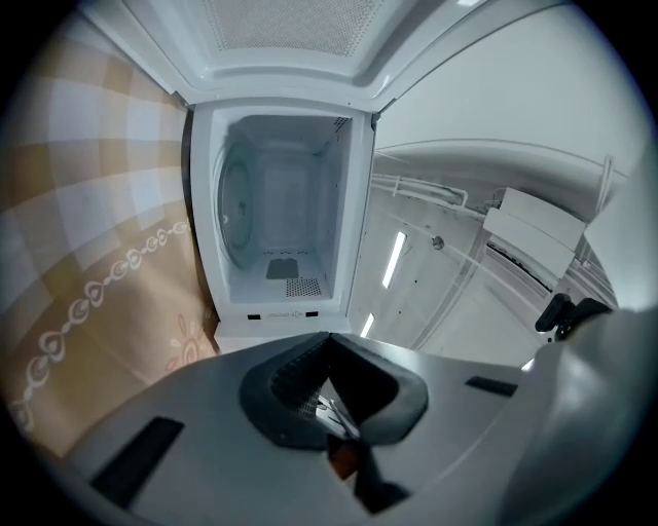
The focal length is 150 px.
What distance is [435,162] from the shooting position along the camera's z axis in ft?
5.737

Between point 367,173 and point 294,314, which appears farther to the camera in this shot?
point 294,314

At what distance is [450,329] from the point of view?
2.133m

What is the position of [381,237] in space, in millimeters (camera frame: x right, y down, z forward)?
(1396, -608, 3897)

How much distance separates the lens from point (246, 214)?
31.8cm

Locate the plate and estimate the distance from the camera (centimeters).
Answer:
(235, 201), 25.9 centimeters

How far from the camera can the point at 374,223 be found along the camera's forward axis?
4.082 metres

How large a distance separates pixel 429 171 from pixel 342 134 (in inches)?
119.83

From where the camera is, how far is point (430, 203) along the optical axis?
2672mm

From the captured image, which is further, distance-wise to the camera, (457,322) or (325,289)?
(457,322)

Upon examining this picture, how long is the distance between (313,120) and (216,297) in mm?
305

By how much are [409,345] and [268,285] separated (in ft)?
13.081

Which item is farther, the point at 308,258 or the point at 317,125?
the point at 308,258

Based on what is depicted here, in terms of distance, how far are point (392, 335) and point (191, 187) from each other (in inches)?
179.69

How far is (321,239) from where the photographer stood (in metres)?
0.422

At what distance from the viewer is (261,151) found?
1.089ft

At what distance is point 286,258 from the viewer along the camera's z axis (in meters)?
0.411

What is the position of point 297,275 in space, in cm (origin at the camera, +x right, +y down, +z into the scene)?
(-6.7, 3.2, 33.2)
